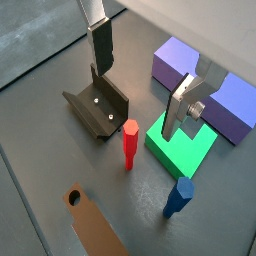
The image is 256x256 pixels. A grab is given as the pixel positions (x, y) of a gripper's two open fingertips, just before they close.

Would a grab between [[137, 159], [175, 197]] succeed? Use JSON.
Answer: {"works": false, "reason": "finger_hits_object"}

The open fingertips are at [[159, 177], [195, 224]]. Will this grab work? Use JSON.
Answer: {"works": true}

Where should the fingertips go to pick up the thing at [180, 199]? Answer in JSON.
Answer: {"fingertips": [[166, 180], [191, 214]]}

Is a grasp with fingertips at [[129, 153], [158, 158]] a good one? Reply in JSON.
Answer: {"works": false, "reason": "finger_hits_object"}

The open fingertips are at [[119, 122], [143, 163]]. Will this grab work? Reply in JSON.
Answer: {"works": true}

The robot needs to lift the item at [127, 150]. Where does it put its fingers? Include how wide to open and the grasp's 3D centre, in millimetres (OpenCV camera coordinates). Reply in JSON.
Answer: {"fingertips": [[116, 140], [144, 142]], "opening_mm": 44, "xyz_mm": [8, 16, 248]}

